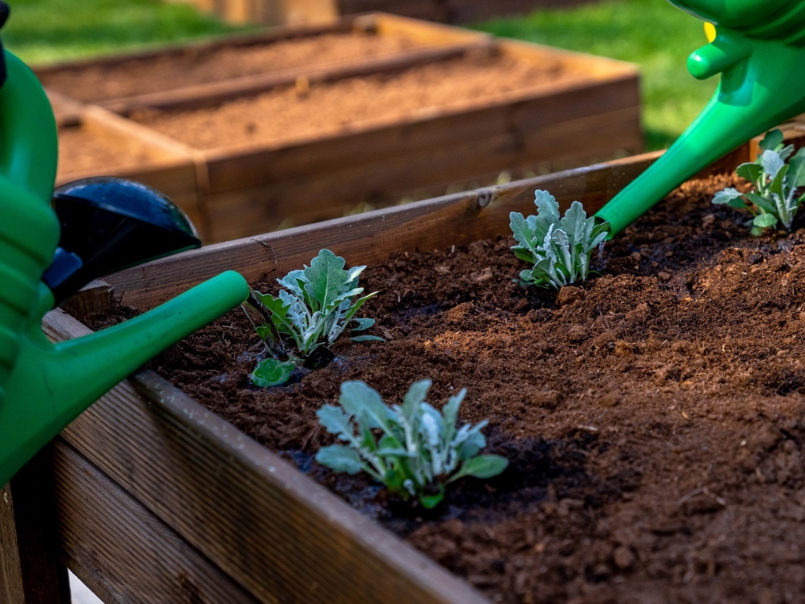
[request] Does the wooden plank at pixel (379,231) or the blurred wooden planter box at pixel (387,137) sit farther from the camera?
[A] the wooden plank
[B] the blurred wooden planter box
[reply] [B]
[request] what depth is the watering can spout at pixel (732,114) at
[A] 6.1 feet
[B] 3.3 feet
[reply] [A]
